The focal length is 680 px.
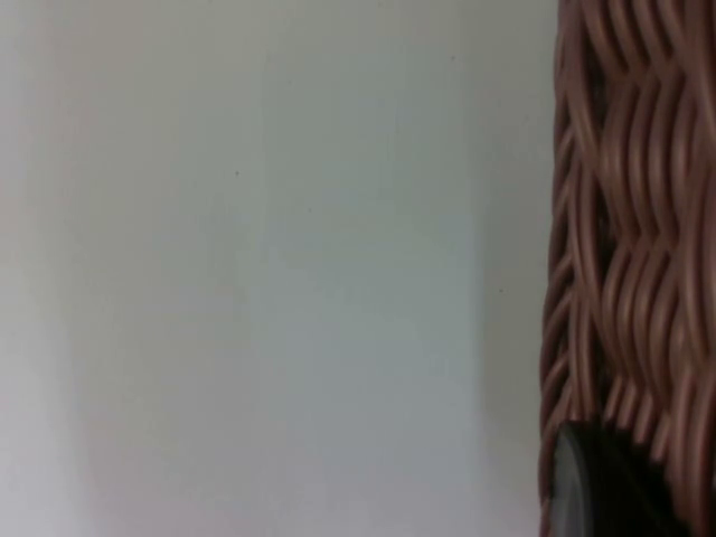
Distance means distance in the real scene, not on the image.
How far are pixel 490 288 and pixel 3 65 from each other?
0.636ft

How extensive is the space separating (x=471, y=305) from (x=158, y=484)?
0.459 ft

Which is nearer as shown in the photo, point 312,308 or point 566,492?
point 566,492

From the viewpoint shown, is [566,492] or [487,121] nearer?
[566,492]

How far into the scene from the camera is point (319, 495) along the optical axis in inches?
10.70

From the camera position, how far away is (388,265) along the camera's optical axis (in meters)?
0.270

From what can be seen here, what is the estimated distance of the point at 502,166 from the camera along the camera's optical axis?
283 millimetres

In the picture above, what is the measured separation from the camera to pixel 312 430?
26.7 cm

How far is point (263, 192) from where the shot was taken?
24.8 centimetres

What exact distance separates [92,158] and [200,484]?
0.399ft

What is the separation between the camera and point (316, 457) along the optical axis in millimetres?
269

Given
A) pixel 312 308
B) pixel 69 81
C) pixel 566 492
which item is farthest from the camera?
pixel 312 308

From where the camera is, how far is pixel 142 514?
0.809ft

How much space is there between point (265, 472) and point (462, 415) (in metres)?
0.086

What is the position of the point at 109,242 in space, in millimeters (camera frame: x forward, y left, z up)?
(231, 85, 13)

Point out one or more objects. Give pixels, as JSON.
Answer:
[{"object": "woven wall", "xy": [627, 224]}]

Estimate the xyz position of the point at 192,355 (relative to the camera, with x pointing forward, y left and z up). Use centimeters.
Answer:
(24.6, 6.1, -2.7)

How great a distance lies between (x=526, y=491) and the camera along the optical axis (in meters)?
0.309
